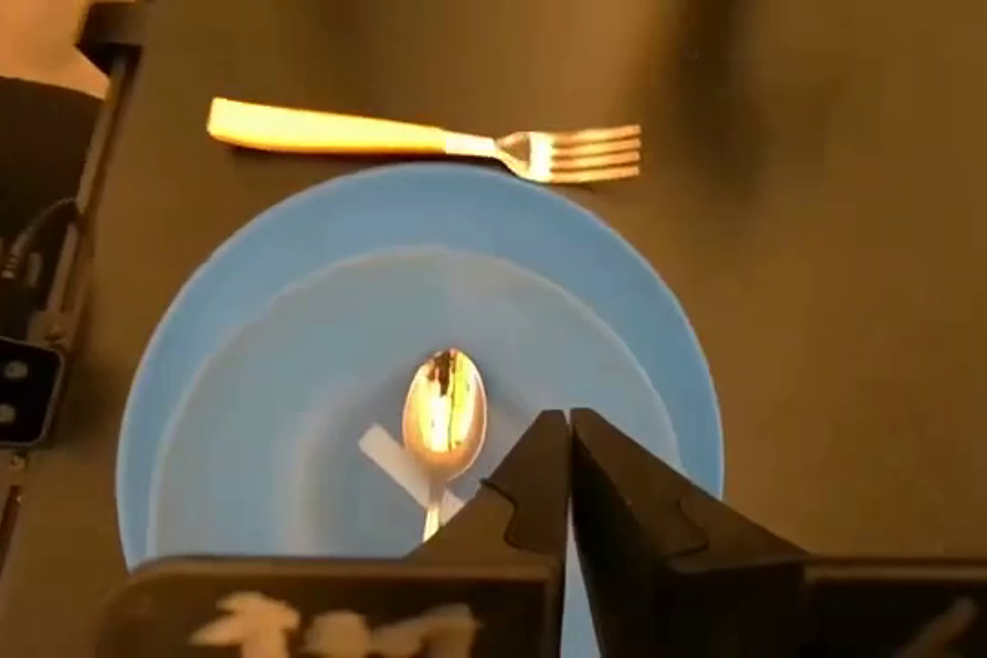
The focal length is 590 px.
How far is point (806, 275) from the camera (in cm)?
28.1
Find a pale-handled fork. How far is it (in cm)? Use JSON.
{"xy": [583, 156], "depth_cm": 29.0}
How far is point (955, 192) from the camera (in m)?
0.289
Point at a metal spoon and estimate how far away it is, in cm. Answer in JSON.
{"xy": [445, 408], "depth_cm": 24.3}
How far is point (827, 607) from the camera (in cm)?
3.5
